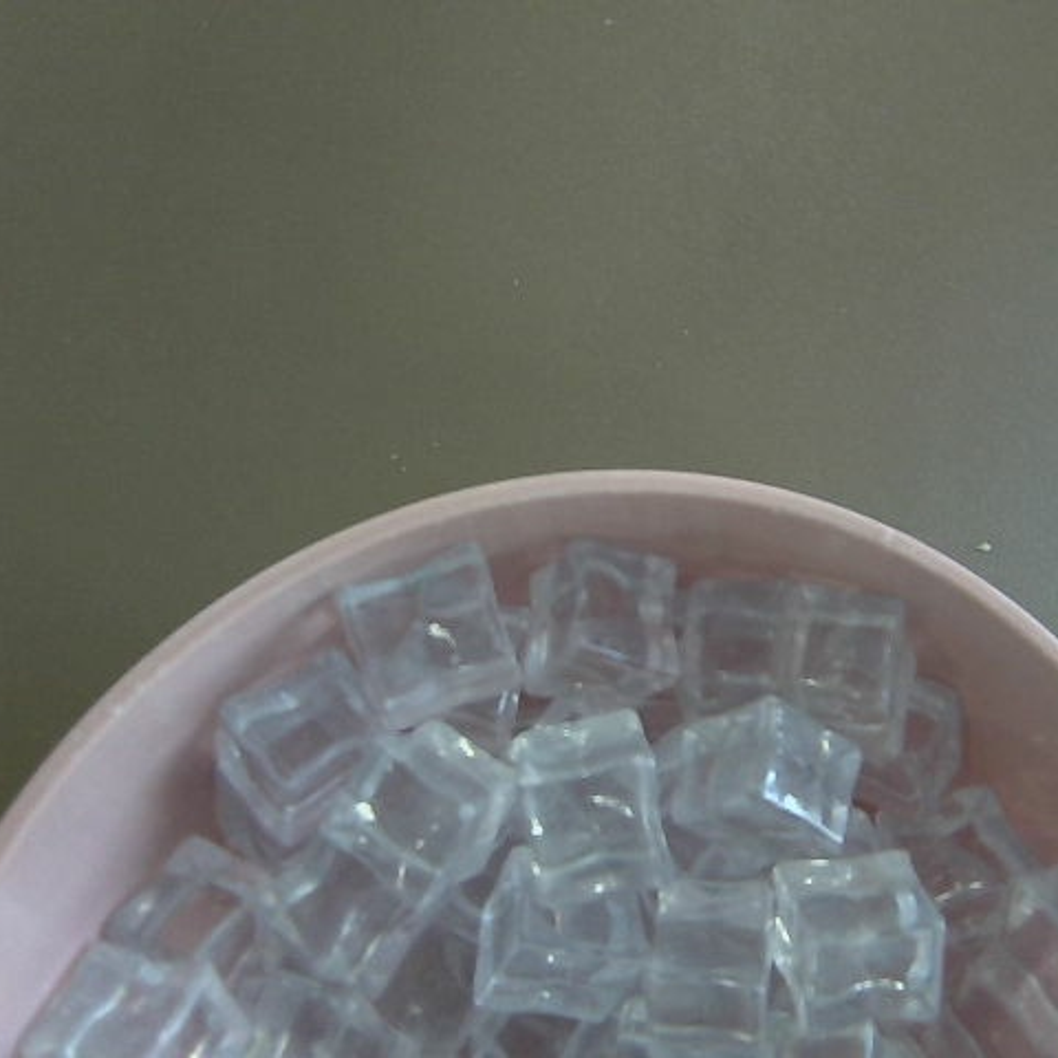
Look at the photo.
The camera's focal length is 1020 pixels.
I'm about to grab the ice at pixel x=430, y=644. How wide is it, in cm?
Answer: roughly 2.5 cm
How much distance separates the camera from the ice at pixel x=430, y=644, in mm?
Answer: roughly 172 mm
